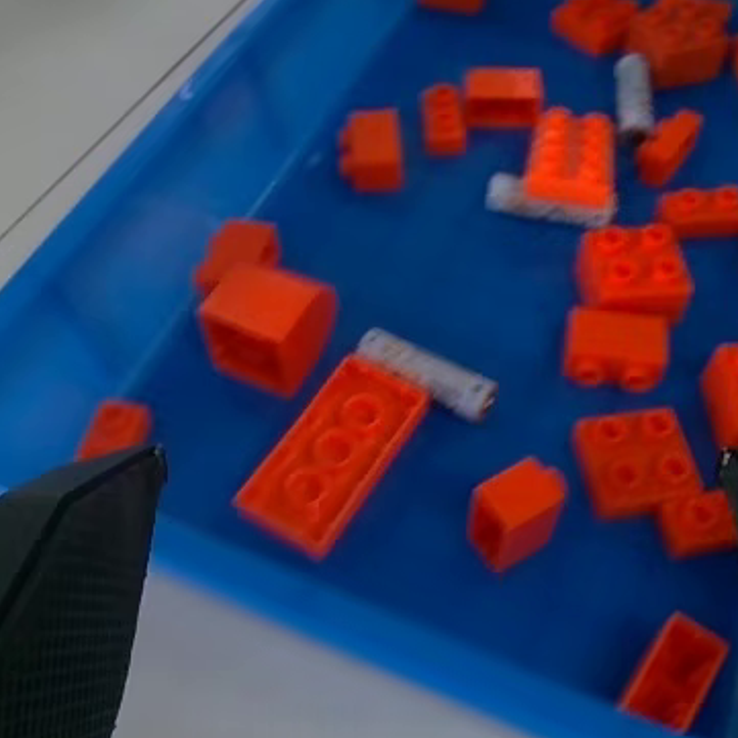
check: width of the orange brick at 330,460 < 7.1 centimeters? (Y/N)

Y

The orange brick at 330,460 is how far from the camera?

about 23.8 centimeters

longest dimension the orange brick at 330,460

about 6.2 centimeters

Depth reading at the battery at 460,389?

about 25.2 centimeters

